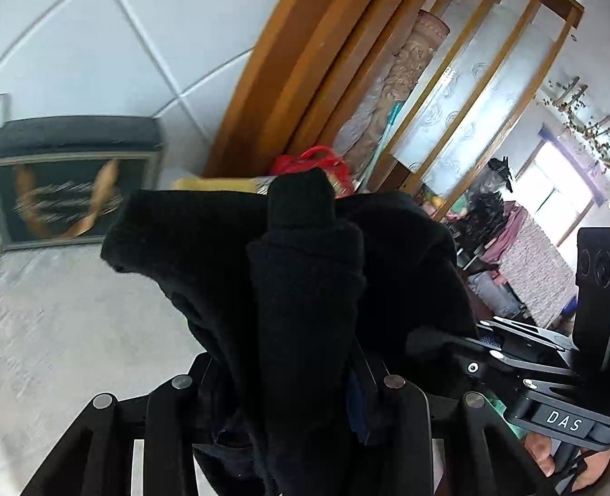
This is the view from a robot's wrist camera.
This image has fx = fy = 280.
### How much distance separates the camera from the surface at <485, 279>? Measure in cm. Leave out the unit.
331.8

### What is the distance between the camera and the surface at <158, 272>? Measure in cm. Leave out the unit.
7.5

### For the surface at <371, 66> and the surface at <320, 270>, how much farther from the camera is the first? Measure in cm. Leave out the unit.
69.4

